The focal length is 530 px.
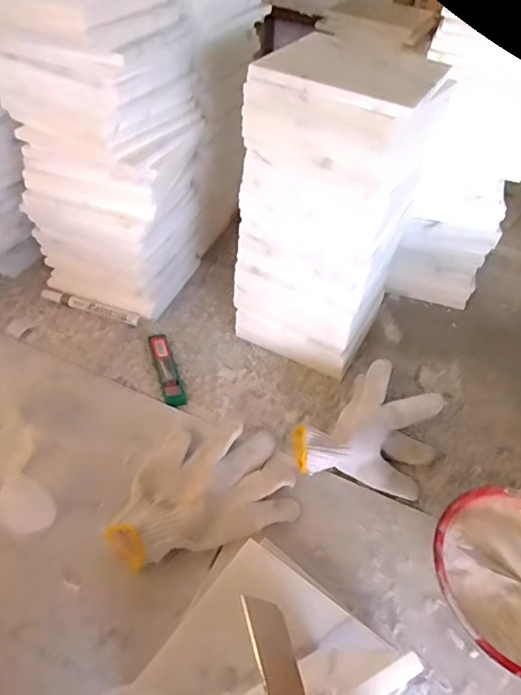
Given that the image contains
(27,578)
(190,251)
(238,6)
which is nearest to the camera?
(27,578)

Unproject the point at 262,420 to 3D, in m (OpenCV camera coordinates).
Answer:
(0.003, 0.085, 0.616)

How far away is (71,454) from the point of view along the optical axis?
547mm

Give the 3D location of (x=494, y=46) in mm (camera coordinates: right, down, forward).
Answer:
(254, -328, 575)

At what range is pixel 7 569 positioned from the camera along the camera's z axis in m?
0.460

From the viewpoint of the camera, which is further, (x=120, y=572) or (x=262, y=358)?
(x=262, y=358)

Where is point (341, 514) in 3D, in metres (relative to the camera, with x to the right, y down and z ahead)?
(0.080, 0.166, 0.523)

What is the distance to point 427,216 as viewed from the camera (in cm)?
71.7

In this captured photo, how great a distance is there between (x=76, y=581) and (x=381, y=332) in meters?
0.488

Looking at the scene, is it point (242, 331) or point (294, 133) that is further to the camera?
point (242, 331)

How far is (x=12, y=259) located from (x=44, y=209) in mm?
175

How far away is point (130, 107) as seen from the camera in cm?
54.7

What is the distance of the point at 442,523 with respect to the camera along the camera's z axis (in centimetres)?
47.7

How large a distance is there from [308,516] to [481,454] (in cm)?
23.1

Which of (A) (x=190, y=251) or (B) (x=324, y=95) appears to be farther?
(A) (x=190, y=251)

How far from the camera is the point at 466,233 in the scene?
0.729 meters

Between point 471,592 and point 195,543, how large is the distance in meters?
0.243

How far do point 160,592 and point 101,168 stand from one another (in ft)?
1.419

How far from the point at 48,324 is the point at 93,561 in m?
0.345

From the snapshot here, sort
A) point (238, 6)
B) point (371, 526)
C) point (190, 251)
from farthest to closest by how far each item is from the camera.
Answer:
point (190, 251)
point (238, 6)
point (371, 526)

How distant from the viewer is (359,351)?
70.9cm

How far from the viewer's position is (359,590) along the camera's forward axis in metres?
0.474

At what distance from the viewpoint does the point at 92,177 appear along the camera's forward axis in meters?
0.584
